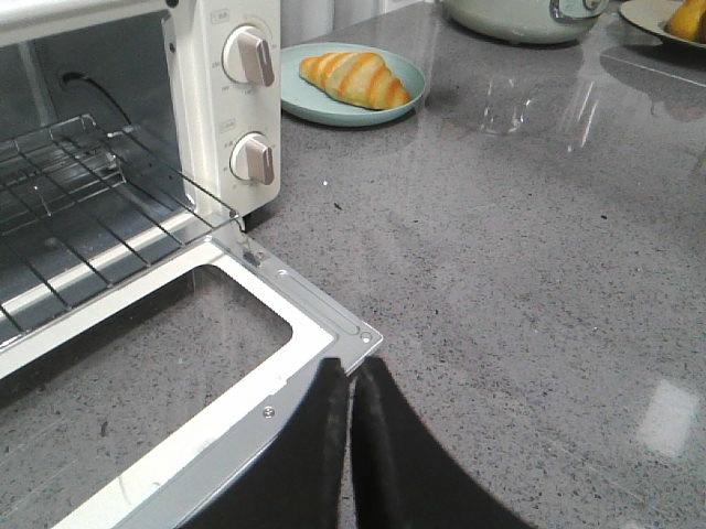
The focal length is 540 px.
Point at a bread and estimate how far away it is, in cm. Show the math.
Location: (356, 77)
Edges: (354, 52), (354, 104)
Span in the image = 104 - 52 = 52 px
True span ≈ 6.3 cm
Depth = focal length · true span / span in the image = 540 · 6.3 / 52 = 65.4 cm
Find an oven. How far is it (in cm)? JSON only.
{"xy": [162, 342], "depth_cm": 35.8}
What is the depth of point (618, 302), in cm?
41.8
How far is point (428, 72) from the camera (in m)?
0.731
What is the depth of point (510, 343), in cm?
37.9
